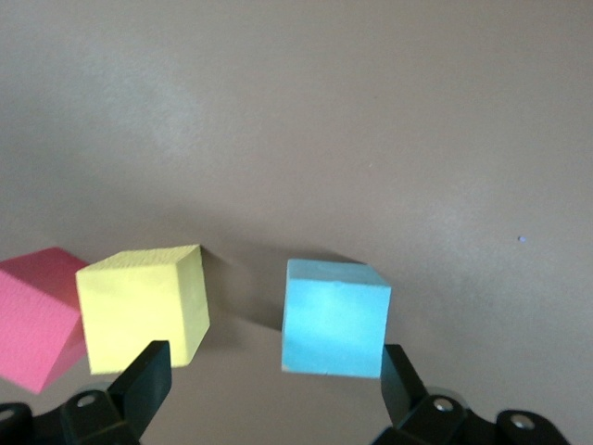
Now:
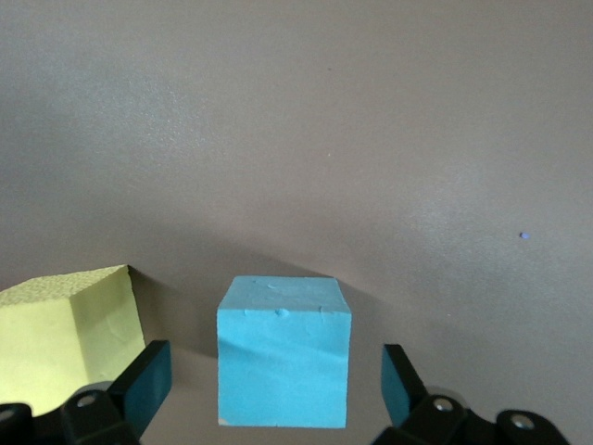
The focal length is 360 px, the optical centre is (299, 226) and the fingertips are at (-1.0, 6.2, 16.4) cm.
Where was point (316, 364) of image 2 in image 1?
[361, 326]
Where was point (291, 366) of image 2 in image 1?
[342, 326]
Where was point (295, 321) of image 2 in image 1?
[347, 291]
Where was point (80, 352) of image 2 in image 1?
[180, 307]
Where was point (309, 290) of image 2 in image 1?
[351, 271]
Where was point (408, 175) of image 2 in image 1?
[432, 185]
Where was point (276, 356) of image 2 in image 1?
[331, 318]
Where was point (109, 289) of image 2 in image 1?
[192, 262]
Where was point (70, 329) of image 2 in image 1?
[174, 288]
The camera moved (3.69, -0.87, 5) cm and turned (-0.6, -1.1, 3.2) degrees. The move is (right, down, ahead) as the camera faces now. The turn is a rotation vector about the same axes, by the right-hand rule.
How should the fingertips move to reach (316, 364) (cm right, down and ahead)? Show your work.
Same point in image 1: (361, 326)
Lens distortion: small
With the camera's turn undone = (361, 326) rotated by (0.6, 1.1, -3.2) degrees = (373, 319)
Shift in x = 373 - 316 = 57 px
Pixels from centre = 373 - 299 = 74 px
Depth = (focal length * move right - pixels from centre * move ahead) / shift = (360 * 3.69 - 74 * 5) / 57 = (1328.4 - 370) / 57 = 958.4 / 57 = 16.8 cm
Right of the camera = (x - centre x) * depth / focal length = (316 - 299) * 16.8 / 360 = 0.8 cm
Down from the camera = (y - centre y) * depth / focal length = (364 - 226) * 16.8 / 360 = 6.4 cm
Offset = (right, down, depth) - fingertips = (0.8, 6.4, 16.8) - (-1.0, 6.2, 16.4) = (1.8, 0.2, 0.4) cm
Is that point where the fingertips would close? yes
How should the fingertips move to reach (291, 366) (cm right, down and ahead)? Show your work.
Same point in image 1: (342, 326)
Lens distortion: small
With the camera's turn undone = (342, 326) rotated by (0.6, 1.1, -3.2) degrees = (354, 319)
Shift in x = 354 - 291 = 63 px
Pixels from centre = 354 - 299 = 55 px
Depth = (focal length * move right - pixels from centre * move ahead) / shift = (360 * 3.69 - 55 * 5) / 63 = (1328.4 - 275) / 63 = 1053.4 / 63 = 16.7 cm
Right of the camera = (x - centre x) * depth / focal length = (291 - 299) * 16.7 / 360 = -0.4 cm
Down from the camera = (y - centre y) * depth / focal length = (366 - 226) * 16.7 / 360 = 6.5 cm
Offset = (right, down, depth) - fingertips = (-0.4, 6.5, 16.7) - (-1.0, 6.2, 16.4) = (0.6, 0.3, 0.3) cm
Is that point where the fingertips would close? yes
